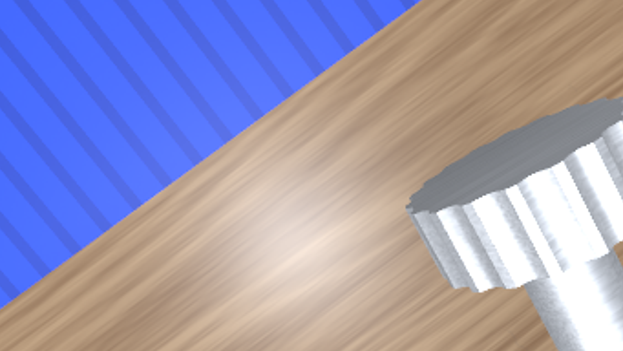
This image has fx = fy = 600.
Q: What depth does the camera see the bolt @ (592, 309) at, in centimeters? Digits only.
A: 12.2
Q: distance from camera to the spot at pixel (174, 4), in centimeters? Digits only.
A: 14.3
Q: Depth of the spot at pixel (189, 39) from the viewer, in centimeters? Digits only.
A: 14.3
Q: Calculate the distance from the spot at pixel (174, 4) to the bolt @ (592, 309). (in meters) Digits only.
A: 0.113
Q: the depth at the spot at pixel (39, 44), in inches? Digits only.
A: 5.5
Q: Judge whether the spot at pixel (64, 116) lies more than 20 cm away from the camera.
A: no
